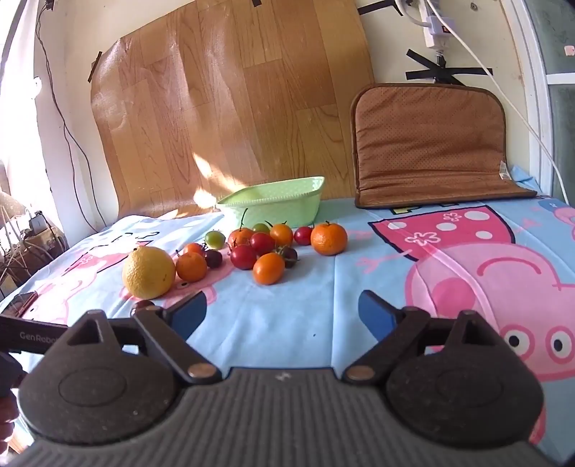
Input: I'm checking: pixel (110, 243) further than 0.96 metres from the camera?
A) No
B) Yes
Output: A) No
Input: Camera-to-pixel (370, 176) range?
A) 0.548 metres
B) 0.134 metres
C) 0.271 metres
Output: A) 0.548 metres
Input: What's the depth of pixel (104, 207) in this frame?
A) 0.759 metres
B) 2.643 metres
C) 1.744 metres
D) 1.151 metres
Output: A) 0.759 metres
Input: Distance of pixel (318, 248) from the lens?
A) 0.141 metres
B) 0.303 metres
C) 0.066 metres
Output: B) 0.303 metres
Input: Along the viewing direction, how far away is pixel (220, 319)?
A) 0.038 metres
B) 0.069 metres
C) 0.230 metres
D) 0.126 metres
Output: C) 0.230 metres
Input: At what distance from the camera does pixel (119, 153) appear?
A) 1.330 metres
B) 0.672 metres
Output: B) 0.672 metres
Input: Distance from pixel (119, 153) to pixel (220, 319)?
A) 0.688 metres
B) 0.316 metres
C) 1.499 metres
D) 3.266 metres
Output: A) 0.688 metres
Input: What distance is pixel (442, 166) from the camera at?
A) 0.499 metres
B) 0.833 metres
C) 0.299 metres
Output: A) 0.499 metres
